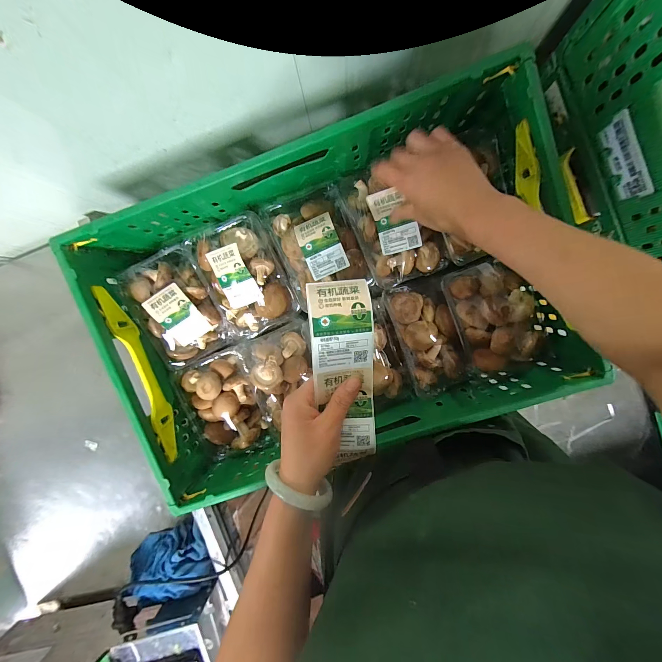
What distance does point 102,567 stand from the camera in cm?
66.0

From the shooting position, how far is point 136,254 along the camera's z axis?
0.501 m

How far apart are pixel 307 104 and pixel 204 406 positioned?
0.492 m

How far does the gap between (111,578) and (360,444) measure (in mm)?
737

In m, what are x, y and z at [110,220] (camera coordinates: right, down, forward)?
(-0.264, -0.133, 0.367)

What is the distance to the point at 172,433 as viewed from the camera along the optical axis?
18.02 inches

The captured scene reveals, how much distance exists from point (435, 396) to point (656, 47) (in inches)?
18.55

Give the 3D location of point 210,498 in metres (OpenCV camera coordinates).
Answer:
(-0.161, 0.224, 0.408)

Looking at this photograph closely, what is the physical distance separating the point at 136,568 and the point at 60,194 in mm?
846

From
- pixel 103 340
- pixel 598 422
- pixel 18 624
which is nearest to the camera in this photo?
pixel 103 340

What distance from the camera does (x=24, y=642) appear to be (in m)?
0.568

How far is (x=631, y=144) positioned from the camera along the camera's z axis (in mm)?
399

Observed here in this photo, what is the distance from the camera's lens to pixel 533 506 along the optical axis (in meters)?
0.192

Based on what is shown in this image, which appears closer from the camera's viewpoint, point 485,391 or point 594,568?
point 594,568

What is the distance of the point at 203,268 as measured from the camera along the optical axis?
457 mm

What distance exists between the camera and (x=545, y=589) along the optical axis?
155 millimetres

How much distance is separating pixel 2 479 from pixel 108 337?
0.544 meters

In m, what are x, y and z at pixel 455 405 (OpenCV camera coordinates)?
(0.173, 0.103, 0.426)

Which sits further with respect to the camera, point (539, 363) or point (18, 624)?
point (18, 624)

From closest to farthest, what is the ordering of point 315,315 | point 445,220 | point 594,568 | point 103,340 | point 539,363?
point 594,568, point 315,315, point 445,220, point 103,340, point 539,363

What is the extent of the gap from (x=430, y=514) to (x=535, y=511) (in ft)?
0.239

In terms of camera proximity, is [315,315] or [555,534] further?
[315,315]

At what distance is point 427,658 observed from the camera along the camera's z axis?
0.534 ft
